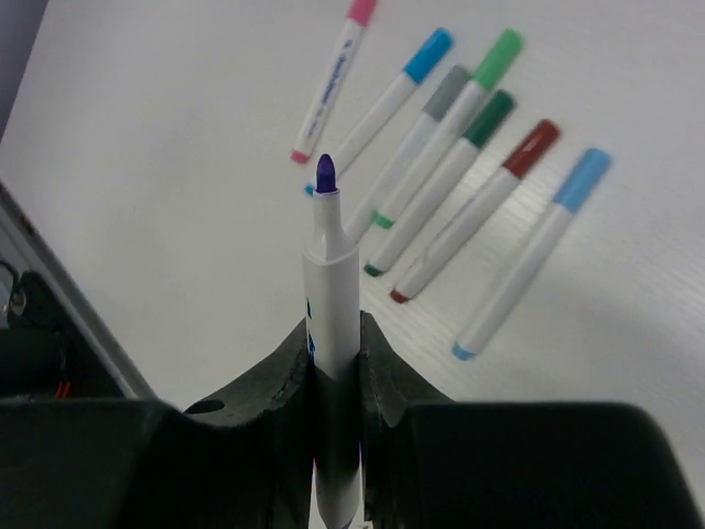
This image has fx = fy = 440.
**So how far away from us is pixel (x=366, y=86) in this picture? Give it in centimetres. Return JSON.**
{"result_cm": 26.3}

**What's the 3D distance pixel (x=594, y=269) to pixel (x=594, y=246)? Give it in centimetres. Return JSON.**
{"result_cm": 1.1}

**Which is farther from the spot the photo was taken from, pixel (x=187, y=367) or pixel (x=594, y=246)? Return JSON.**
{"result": "pixel (x=187, y=367)"}

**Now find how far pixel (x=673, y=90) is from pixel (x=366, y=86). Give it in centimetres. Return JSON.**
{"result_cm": 15.6}

